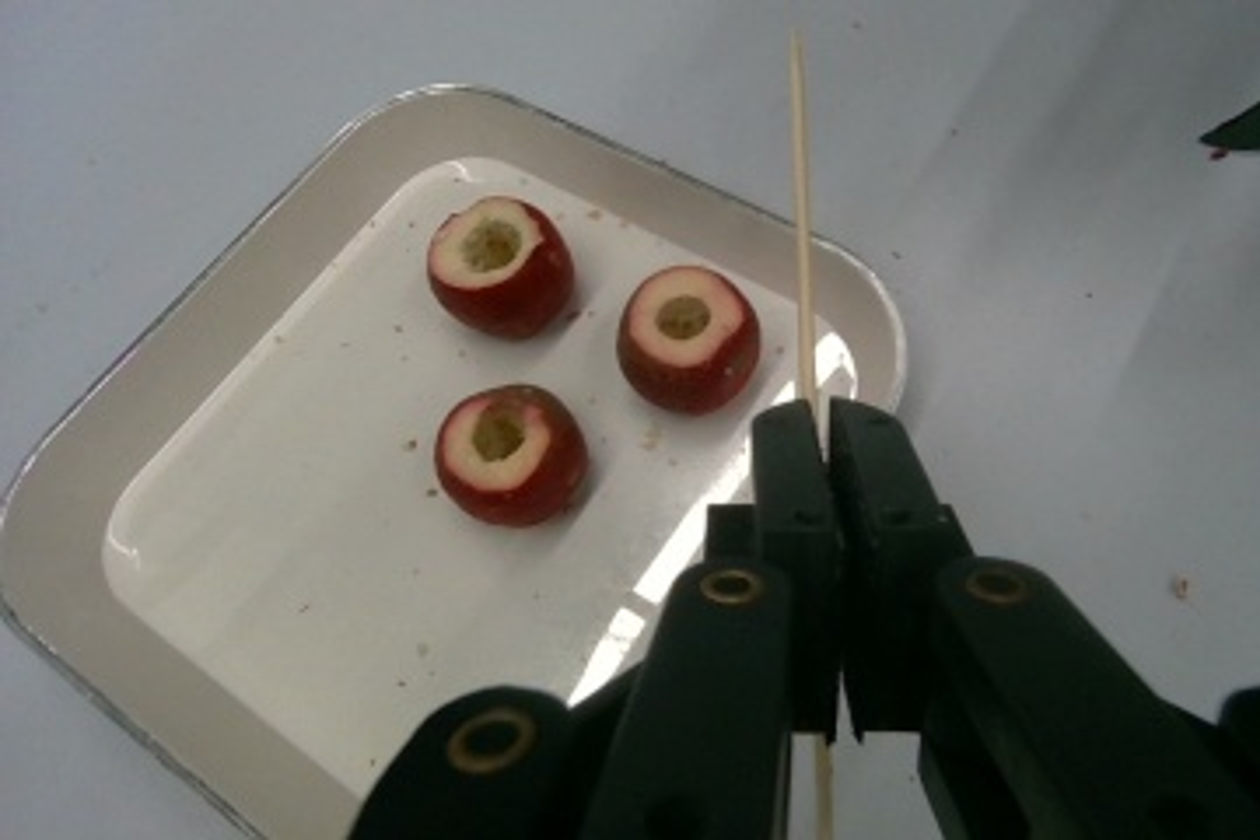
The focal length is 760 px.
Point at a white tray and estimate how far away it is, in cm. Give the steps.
Position in the image: (253, 582)
Edge pixels: (151, 748), (686, 180)
Size in pixels = sqrt((686 - 151)**2 + (748 - 180)**2) = 780 px
Actual size ~ 15.1 cm
Depth = focal length * actual size / size in pixels = 760 * 15.1 / 780 = 14.7 cm
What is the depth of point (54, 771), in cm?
15.1
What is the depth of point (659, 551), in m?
0.157
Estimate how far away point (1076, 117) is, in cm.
19.5
